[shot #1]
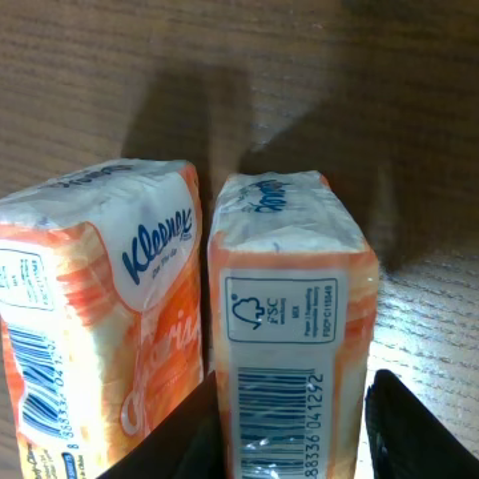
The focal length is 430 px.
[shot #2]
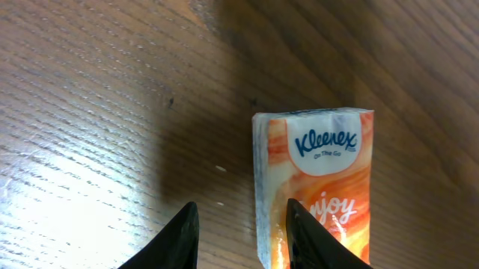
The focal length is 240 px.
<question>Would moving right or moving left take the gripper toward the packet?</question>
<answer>right</answer>
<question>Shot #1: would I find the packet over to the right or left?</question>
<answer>left</answer>
